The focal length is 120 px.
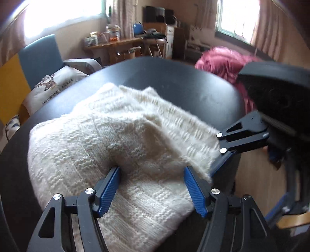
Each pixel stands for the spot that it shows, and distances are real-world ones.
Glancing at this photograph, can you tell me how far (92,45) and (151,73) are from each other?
3.679 feet

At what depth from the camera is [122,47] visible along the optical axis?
3.482 ft

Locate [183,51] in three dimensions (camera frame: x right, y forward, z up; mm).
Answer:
(651, 2036, 1796)

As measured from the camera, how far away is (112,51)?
90.2cm

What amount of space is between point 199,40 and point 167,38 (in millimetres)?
838

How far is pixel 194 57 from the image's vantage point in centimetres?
204.3

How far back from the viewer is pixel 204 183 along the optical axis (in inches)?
3.28

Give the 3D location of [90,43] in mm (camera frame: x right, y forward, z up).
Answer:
(-683, 888, 1002)

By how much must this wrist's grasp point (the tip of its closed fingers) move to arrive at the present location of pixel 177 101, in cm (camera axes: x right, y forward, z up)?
(6.3, 15.6, 11.7)

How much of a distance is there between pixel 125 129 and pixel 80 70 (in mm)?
936

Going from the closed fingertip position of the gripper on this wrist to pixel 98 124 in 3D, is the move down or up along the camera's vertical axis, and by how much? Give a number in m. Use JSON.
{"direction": "up", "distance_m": 0.046}

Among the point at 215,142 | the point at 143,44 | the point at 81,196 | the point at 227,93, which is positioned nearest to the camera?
the point at 81,196

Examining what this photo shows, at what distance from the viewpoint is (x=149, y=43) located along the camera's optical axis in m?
1.28

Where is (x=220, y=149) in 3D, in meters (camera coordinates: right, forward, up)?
(0.084, 0.129, -0.018)

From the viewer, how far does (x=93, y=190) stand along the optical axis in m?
0.07

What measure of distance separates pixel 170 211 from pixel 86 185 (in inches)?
3.35

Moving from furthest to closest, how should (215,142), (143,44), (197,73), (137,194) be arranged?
(143,44) > (197,73) > (215,142) > (137,194)

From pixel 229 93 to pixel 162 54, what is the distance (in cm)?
179.0

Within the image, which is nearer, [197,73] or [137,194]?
[137,194]

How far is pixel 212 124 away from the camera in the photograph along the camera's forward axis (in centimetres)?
24.4

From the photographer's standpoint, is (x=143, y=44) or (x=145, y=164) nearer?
(x=145, y=164)

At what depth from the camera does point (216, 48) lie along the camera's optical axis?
123.4 cm

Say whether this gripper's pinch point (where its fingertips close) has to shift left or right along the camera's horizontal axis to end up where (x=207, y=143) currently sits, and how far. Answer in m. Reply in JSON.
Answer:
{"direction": "right", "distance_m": 0.084}

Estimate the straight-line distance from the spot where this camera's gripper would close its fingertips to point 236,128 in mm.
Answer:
123

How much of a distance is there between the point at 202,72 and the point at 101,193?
1.809 ft

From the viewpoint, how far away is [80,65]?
628 millimetres

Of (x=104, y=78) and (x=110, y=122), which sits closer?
(x=110, y=122)
